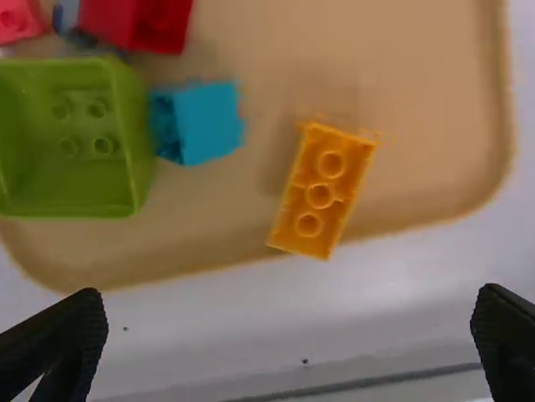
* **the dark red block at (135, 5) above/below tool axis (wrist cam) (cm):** up by 6.4
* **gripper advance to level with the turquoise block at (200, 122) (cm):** 8.9
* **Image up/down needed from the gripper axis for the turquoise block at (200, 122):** up
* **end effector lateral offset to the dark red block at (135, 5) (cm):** left by 5.9
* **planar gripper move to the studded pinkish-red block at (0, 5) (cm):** left by 12.4, up by 6.3
